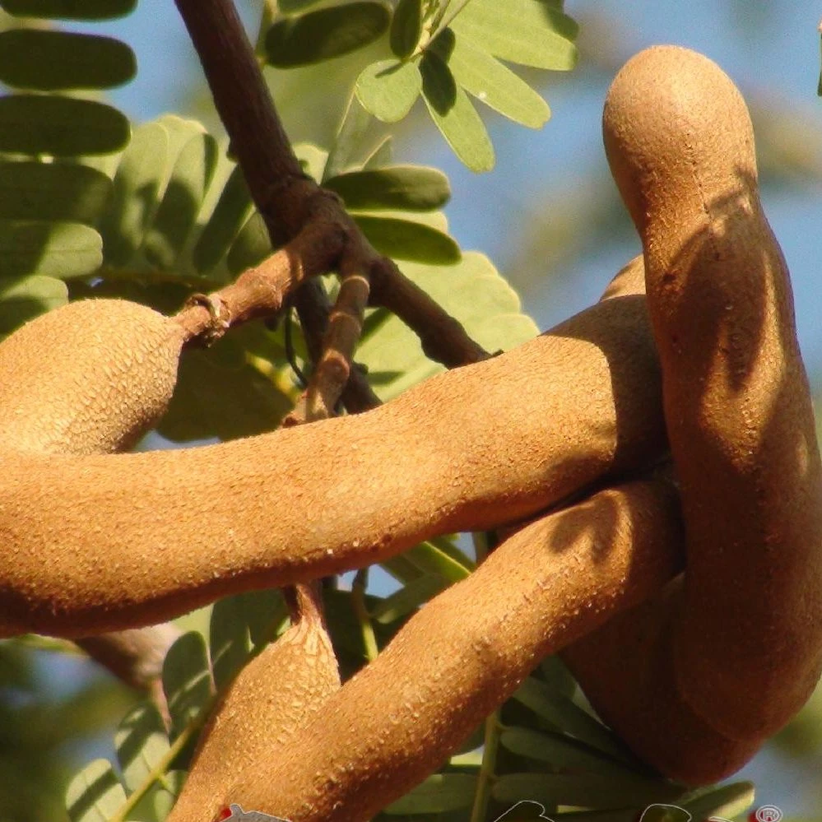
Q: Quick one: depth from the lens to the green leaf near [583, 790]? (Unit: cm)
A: 30.4
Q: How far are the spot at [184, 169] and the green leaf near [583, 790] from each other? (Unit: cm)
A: 13.1
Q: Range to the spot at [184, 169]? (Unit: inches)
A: 14.9
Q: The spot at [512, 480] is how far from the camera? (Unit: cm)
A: 27.4
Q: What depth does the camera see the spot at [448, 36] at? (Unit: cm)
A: 34.8
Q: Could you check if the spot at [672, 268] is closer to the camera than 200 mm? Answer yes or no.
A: No.
